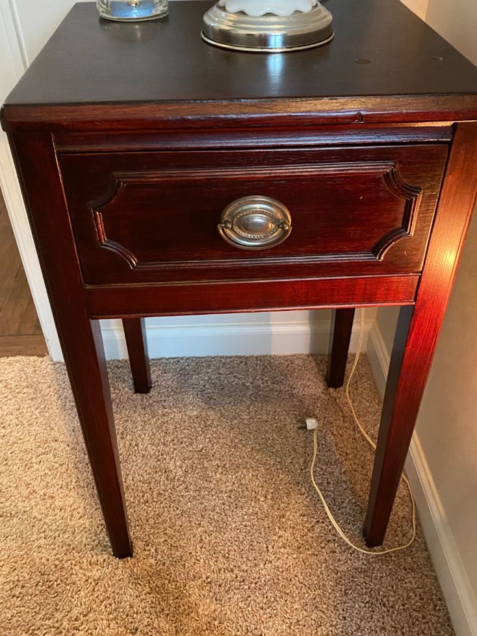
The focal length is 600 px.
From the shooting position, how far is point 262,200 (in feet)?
1.99

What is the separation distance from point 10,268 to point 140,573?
1.09 metres

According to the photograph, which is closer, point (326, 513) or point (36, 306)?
point (326, 513)

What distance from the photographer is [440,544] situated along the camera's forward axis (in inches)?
37.7

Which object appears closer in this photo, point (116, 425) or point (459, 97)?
point (459, 97)

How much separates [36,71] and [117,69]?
9 centimetres

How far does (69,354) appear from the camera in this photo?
732mm

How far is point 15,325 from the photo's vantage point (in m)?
1.56

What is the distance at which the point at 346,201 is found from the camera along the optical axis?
62 centimetres

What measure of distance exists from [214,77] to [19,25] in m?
0.55

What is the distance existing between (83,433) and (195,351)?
613 millimetres

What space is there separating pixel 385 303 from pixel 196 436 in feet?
2.06

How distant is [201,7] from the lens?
2.92 ft

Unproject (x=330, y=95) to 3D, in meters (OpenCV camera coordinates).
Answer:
(0.09, -0.21, 0.57)

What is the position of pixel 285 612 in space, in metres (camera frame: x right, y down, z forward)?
(0.07, 0.46, 0.92)

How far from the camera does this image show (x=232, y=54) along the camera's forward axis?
70 centimetres

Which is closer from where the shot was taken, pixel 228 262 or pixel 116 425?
pixel 228 262

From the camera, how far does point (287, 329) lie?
137 cm

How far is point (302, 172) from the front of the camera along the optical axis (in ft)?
1.96

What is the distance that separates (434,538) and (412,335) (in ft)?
1.45

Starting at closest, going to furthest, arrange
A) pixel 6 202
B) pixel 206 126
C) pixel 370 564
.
1. pixel 206 126
2. pixel 370 564
3. pixel 6 202

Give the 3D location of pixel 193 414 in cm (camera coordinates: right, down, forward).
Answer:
(-9, 20, 127)

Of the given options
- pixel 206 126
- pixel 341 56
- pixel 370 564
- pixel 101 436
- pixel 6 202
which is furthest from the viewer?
pixel 6 202
